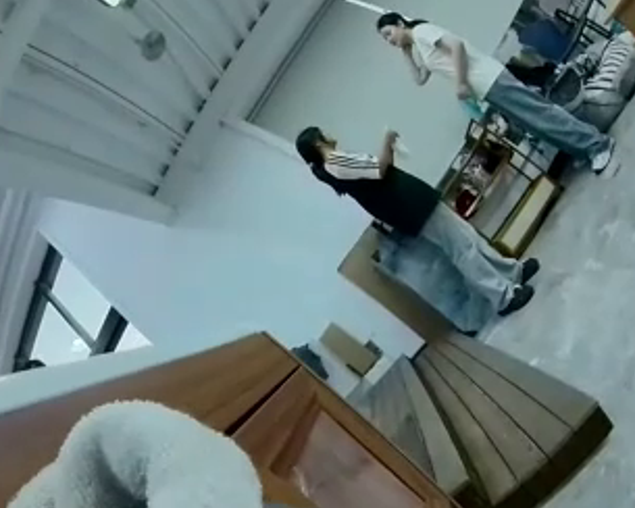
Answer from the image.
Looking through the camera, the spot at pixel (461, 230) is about 2.165 metres away.
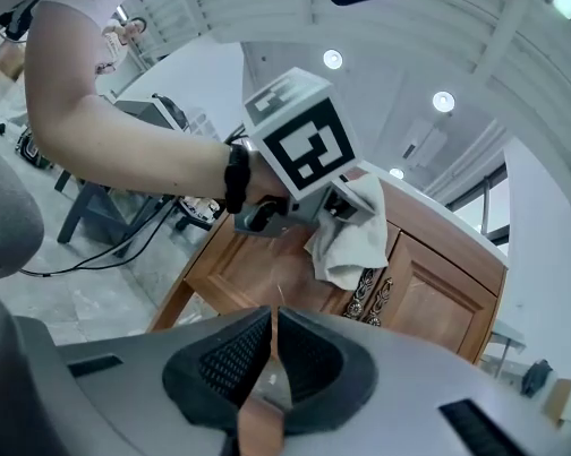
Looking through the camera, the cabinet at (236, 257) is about 0.289 metres away.
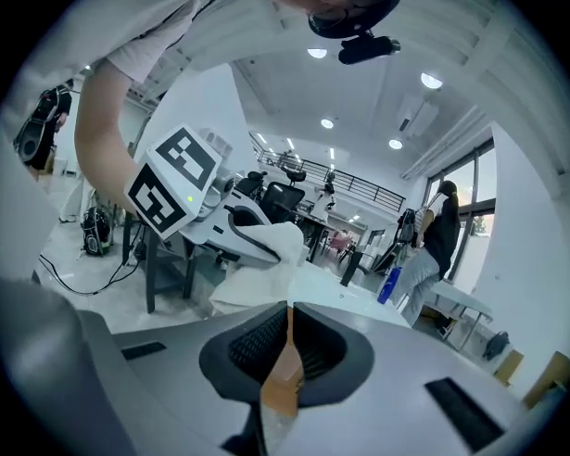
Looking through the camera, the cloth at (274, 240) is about 0.192 metres away.
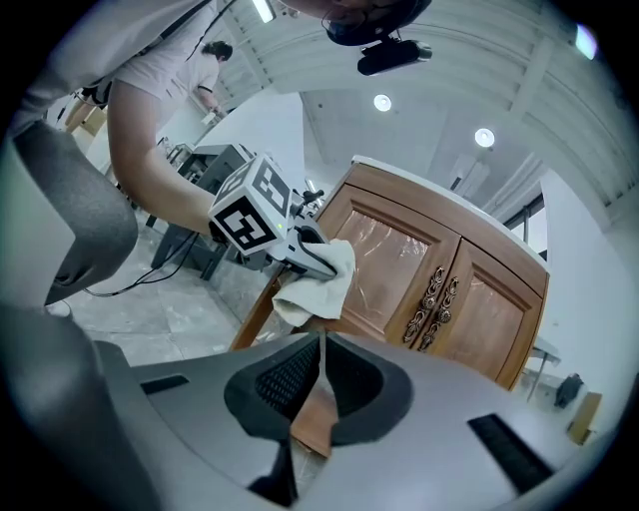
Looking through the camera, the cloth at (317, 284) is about 0.247 metres away.
